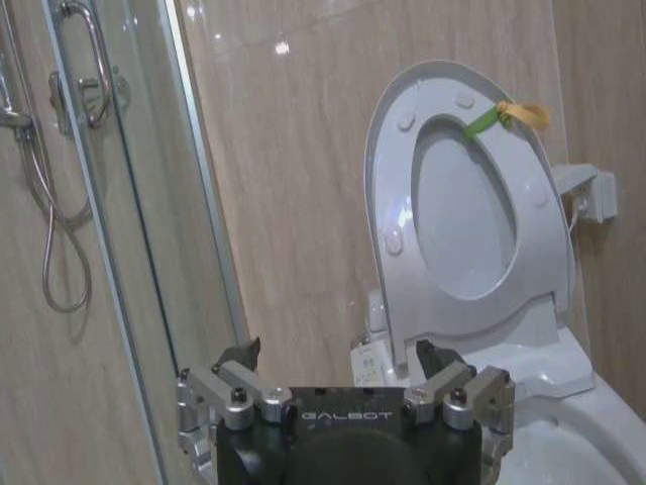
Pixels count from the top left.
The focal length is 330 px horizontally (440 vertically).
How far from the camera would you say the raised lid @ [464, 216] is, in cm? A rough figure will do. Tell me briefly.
The raised lid @ [464, 216] sits about 73 centimeters away.
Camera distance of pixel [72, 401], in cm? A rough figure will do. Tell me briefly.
104 centimeters, roughly.
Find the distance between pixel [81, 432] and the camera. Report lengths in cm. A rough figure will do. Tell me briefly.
That's 105 centimeters.
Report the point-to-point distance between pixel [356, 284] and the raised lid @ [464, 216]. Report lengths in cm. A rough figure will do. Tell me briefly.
Around 37 centimeters, point to point.
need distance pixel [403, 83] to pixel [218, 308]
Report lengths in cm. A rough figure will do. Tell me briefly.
Roughly 67 centimeters.
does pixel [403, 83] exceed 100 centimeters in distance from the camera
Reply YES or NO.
NO
